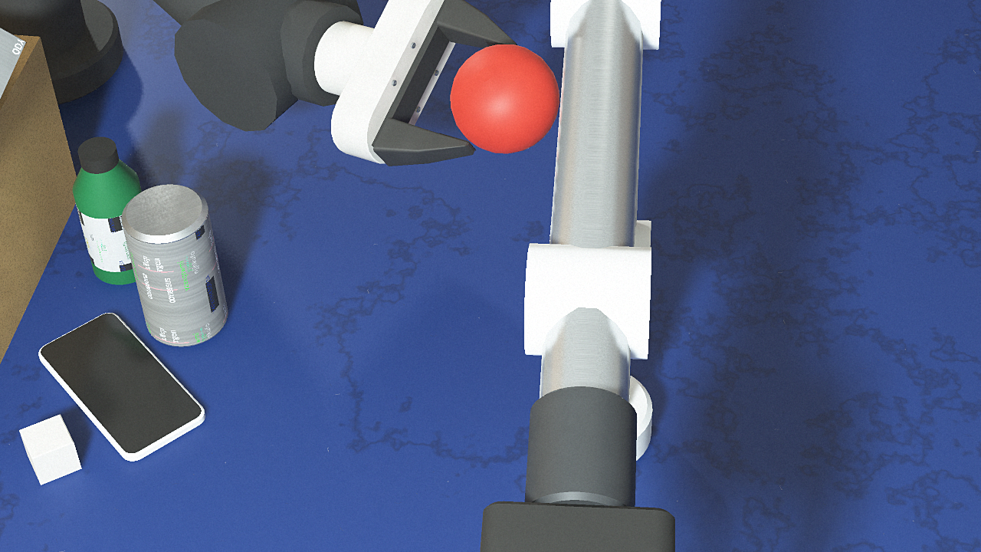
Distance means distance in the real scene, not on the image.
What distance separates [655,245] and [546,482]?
2.002ft

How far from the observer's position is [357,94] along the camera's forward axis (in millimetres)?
1372

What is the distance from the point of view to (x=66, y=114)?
1.632m

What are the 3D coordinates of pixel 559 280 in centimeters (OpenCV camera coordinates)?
(3.8, 0.3, 96.0)

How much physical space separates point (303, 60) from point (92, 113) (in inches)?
12.53

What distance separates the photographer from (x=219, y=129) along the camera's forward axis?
5.284 feet

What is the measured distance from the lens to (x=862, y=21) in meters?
1.696

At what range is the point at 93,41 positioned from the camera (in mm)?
1652

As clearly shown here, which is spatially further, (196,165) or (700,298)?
(196,165)

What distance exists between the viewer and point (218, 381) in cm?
139.1

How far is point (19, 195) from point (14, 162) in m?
0.029

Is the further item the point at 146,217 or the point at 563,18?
the point at 146,217

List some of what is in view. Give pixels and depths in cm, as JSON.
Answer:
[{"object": "block", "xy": [50, 449], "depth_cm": 130.5}, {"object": "phone", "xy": [122, 386], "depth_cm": 137.9}]

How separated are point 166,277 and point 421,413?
0.725 ft

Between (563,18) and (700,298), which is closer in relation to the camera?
(563,18)

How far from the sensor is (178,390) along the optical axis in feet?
4.509

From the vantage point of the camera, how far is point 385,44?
1381 millimetres

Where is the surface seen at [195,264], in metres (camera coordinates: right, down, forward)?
(-0.226, -0.009, 1.361)
